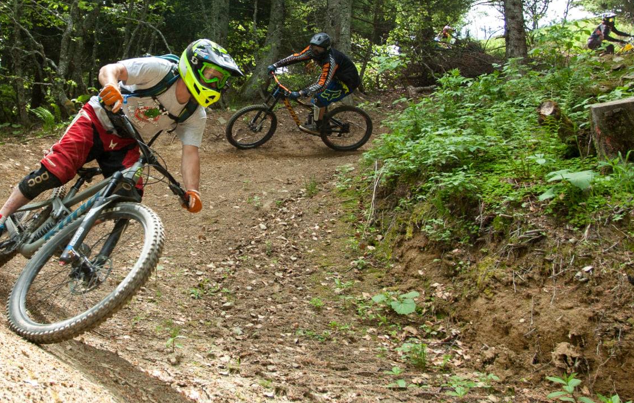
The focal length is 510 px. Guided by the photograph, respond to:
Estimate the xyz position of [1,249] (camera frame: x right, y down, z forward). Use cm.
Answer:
(-269, 41, 415)

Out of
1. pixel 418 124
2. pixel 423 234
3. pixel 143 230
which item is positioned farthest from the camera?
pixel 418 124

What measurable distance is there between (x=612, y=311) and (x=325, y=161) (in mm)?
6098

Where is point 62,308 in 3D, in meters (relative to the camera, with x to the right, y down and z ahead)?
(-1.79, 0.75, 3.50)

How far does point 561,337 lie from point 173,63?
3.62 metres

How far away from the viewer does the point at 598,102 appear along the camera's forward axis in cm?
610

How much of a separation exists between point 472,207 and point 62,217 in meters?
3.79

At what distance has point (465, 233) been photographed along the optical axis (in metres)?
5.13

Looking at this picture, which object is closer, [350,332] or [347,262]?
[350,332]

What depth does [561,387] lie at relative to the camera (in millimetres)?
3867

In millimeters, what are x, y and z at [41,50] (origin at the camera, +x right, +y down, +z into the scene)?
(-6296, -3435, 10736)

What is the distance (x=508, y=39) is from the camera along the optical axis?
38.8 feet

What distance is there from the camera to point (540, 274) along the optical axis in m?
4.46

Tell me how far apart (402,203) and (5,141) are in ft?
29.1

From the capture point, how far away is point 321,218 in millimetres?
6865

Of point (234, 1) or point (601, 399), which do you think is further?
point (234, 1)

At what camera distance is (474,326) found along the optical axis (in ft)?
14.8

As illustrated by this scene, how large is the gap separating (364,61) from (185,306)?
13.1 m

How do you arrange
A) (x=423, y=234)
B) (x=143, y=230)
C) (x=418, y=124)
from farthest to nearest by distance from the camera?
(x=418, y=124), (x=423, y=234), (x=143, y=230)

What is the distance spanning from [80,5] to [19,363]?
9849 mm

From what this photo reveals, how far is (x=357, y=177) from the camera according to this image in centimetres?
753

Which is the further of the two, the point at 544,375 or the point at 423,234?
the point at 423,234

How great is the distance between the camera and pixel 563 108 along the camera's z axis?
6052 mm
